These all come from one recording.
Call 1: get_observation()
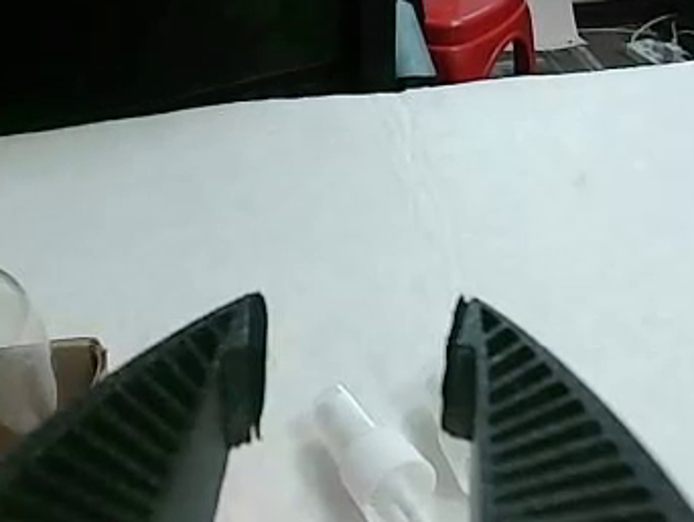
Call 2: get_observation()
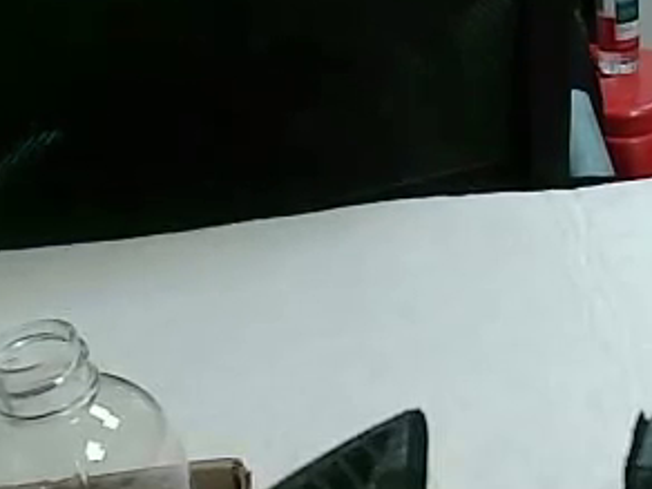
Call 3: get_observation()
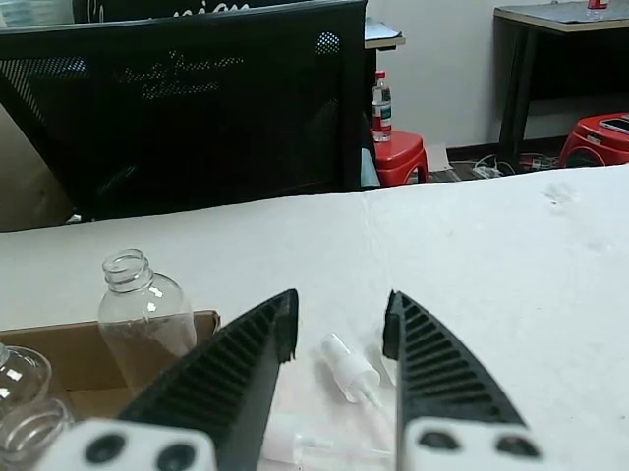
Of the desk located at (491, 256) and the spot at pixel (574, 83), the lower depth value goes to the desk located at (491, 256).
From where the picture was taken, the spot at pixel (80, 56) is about 49 cm away.
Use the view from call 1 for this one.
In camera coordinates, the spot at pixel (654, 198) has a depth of 38 cm.
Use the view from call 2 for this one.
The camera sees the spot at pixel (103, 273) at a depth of 47 cm.
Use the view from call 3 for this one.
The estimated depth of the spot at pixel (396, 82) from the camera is 160 cm.
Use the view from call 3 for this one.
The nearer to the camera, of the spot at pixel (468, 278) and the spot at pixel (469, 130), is the spot at pixel (468, 278).
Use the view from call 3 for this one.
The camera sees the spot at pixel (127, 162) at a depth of 58 cm.
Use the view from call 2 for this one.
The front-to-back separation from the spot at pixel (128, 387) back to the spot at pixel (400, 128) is 37 cm.
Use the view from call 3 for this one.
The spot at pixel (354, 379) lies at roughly 25 cm from the camera.
